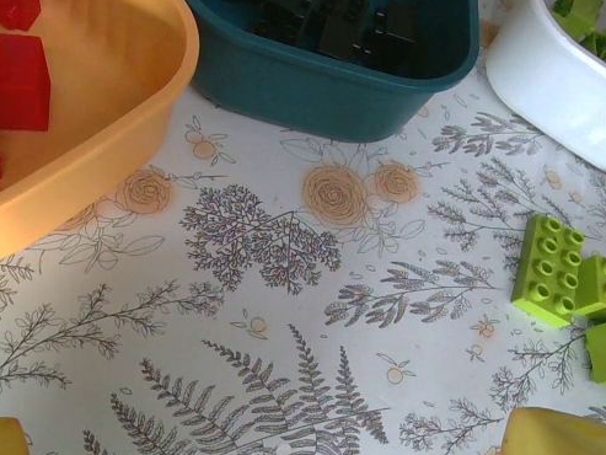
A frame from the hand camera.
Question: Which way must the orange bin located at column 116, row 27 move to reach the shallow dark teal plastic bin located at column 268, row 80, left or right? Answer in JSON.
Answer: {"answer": "right"}

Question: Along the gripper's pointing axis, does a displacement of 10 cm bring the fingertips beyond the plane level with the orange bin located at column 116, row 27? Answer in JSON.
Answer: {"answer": false}

